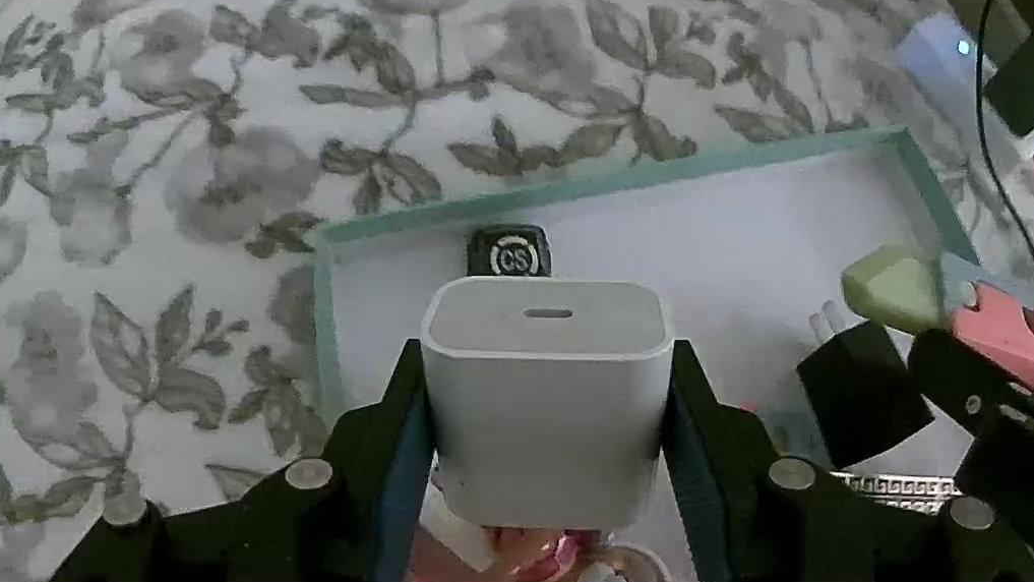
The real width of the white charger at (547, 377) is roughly 3.9 cm.
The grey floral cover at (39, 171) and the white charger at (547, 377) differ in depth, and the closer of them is the white charger.
